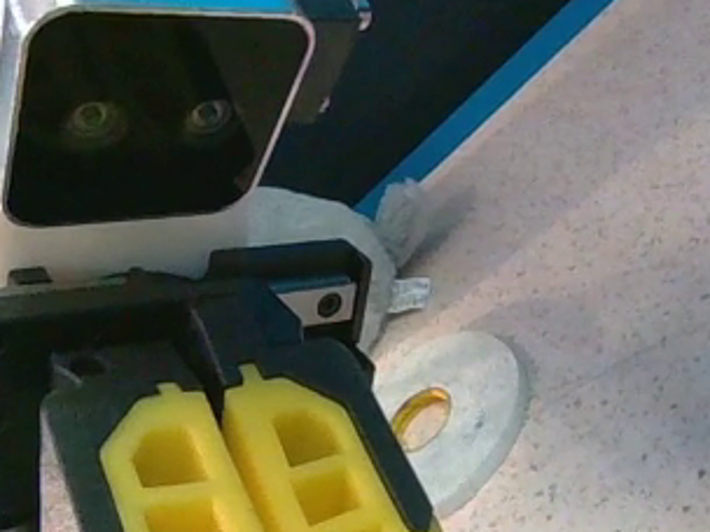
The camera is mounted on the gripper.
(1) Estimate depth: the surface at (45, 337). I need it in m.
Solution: 0.149 m.
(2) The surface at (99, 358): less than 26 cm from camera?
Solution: Yep.
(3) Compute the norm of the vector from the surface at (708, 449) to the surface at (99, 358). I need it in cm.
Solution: 29.2 cm.
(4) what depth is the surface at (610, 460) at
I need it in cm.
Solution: 39.6 cm.
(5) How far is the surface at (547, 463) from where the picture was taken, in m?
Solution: 0.420 m.
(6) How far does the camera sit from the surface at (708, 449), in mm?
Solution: 369 mm.
